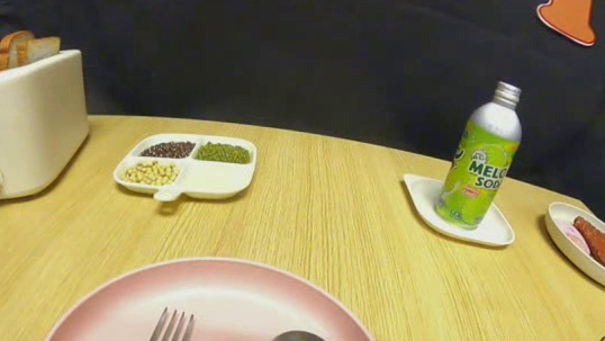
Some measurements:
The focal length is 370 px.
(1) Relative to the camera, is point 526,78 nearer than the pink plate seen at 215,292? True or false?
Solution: False
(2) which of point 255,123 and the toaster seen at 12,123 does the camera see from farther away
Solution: point 255,123
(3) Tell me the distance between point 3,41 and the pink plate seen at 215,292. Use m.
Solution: 0.403
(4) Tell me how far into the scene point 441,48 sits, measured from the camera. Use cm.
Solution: 58.6
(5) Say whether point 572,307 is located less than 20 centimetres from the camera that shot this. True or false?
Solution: False
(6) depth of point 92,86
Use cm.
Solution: 68.5
